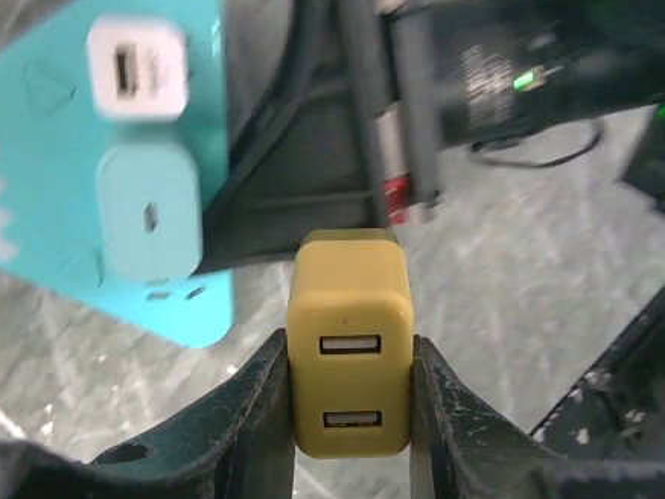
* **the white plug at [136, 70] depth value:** 177 mm
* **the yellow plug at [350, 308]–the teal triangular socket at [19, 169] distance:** 145 mm
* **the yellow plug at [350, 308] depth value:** 120 mm
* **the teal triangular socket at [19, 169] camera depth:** 209 mm
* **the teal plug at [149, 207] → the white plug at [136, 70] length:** 39 mm
